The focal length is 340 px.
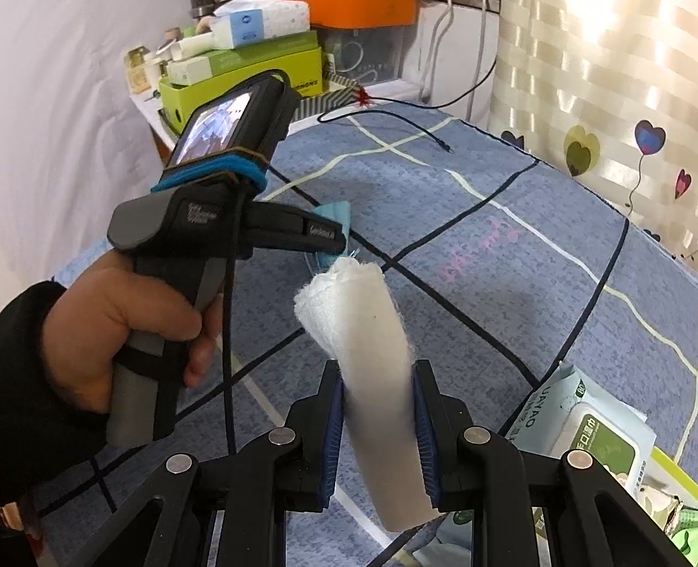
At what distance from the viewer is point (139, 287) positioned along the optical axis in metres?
0.122

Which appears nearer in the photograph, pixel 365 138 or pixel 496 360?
pixel 496 360

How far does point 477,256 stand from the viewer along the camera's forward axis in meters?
0.306

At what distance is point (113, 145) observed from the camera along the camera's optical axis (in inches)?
32.87

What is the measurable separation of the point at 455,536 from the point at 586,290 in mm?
262

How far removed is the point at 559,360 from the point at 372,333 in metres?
0.211

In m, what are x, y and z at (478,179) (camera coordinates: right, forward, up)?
(0.157, 0.383, 0.128)

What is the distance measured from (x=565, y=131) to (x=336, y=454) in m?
0.515

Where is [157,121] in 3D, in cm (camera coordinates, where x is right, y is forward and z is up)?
(-41.1, 57.7, 33.7)

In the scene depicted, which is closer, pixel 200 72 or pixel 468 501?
pixel 468 501

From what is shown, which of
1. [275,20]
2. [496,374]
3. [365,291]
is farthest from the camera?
[275,20]

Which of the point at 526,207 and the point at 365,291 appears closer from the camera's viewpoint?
the point at 365,291

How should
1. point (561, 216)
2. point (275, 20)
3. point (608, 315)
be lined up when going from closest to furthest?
1. point (608, 315)
2. point (561, 216)
3. point (275, 20)

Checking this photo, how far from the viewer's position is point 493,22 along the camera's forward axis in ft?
1.403

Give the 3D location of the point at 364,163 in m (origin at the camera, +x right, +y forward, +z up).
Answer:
(0.018, 0.402, 0.148)

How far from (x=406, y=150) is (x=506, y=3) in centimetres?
26.9

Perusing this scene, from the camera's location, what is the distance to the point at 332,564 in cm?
15.7

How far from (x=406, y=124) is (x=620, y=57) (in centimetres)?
34.1

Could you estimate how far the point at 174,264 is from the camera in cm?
13.7

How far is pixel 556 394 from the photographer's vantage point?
0.578ft

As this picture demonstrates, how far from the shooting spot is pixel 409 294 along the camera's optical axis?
11.03 inches

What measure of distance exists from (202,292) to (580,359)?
28.4 cm

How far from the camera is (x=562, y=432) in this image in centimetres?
14.7
